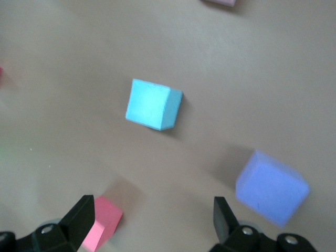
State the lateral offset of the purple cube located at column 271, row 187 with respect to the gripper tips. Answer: right 13.2 cm
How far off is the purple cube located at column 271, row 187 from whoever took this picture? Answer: 24.0 cm
